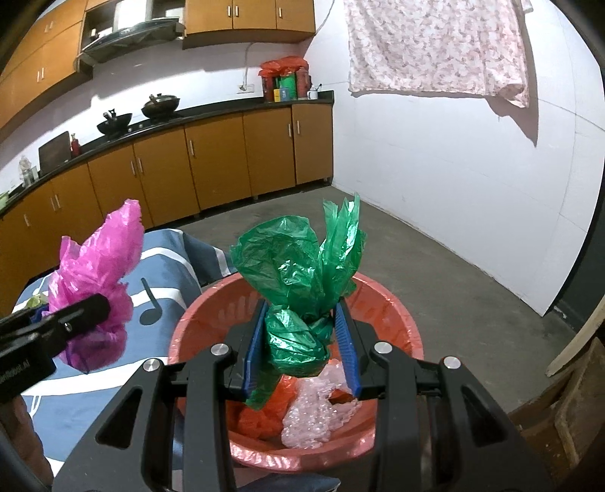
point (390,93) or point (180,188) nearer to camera point (390,93)
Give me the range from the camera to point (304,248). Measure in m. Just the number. 0.112
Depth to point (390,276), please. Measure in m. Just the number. 1.036
